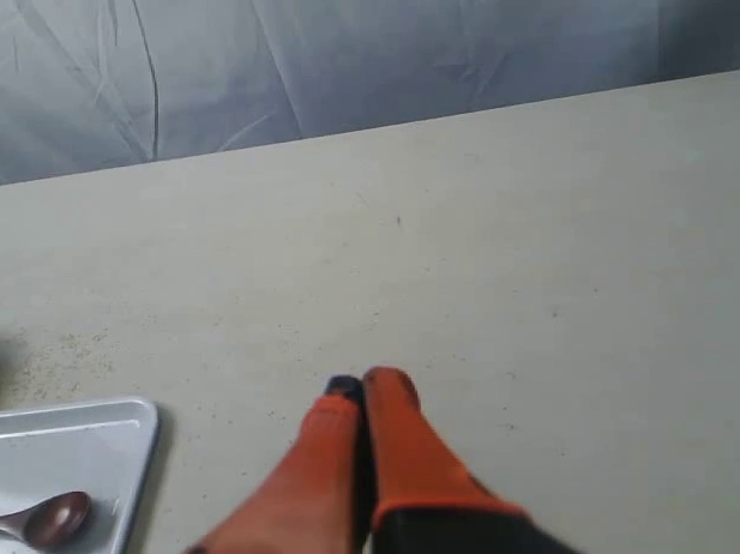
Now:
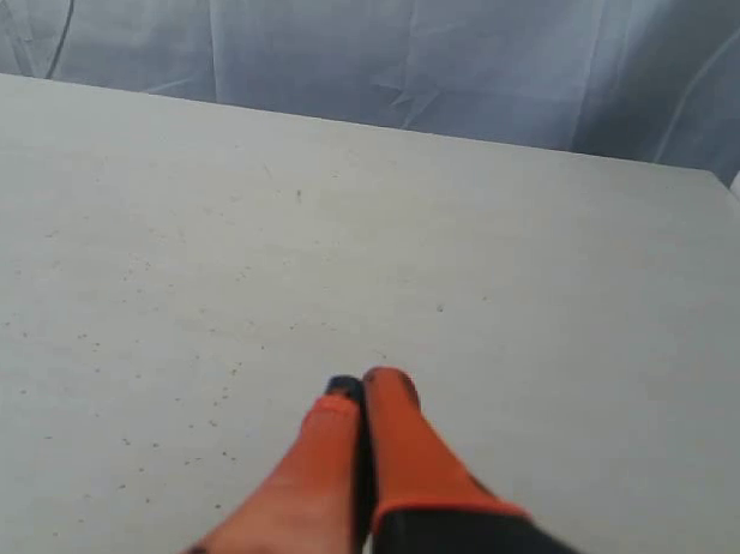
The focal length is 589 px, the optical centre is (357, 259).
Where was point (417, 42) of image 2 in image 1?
[471, 16]
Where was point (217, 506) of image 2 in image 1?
hidden
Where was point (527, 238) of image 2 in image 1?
[625, 208]
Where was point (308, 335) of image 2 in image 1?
[443, 369]
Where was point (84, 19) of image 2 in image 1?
[169, 91]
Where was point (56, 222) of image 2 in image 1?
[216, 308]
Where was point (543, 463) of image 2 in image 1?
[677, 453]
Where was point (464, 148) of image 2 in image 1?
[543, 115]
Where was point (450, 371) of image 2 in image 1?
[576, 377]
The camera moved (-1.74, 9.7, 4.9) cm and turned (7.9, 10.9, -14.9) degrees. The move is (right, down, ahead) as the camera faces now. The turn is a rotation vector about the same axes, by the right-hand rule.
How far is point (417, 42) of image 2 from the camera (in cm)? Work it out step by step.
In image 1: (471, 16)
Lens distortion: small
Corrected for the turn = (471, 16) rotated by (-7.9, -10.9, 14.9) degrees = (401, 131)
Shift in y = 131 − 42 = 89 px
Pixels from centre = 131 − 259 = -128 px
Depth = (focal length × move down − pixels from centre × move ahead) / shift = (589 × 9.7 − (-128) × 4.9) / 89 = (5713.3 − (-627.2)) / 89 = 6340.5 / 89 = 71.2 cm
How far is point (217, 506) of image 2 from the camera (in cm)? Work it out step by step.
In image 1: hidden, so can't triangulate
Depth ≈ 28.0 cm
